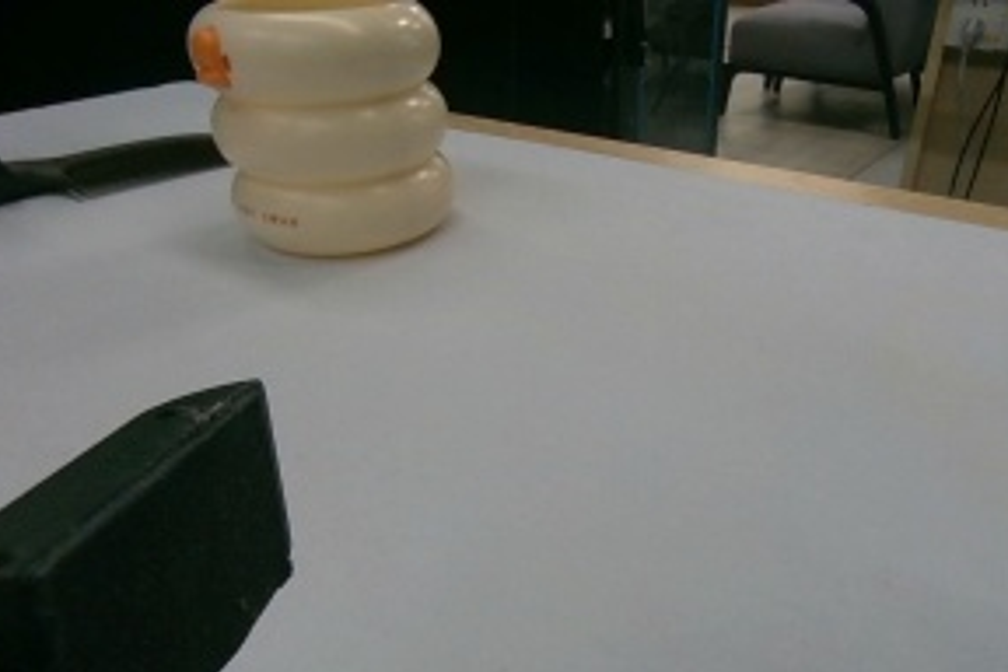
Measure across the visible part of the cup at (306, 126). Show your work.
Actual size ≈ 9.7 cm
Opposite edges: (215, 134), (445, 114)
Size in pixels = √((445 - 215)² + (134 - 114)²) = 231 px
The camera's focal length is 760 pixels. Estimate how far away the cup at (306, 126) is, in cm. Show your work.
Distance from the camera = focal length × actual size / size in pixels = 760 × 9.7 / 231 = 31.9 cm
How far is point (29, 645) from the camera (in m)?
0.06
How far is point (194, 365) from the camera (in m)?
0.27
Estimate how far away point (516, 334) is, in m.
0.29
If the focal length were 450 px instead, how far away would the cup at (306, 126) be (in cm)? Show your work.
Distance from the camera = focal length × actual size / size in pixels = 450 × 9.7 / 231 = 18.9 cm
